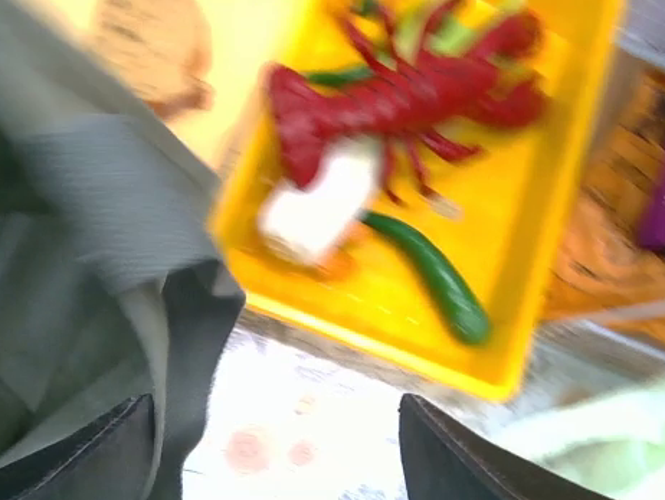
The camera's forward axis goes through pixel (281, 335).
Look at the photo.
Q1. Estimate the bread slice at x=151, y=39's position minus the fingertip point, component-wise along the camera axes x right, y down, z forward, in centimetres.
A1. (-10.0, -25.1, 29.3)

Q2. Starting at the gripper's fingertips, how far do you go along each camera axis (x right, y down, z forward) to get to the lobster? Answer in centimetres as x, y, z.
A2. (8.4, -17.9, 24.2)

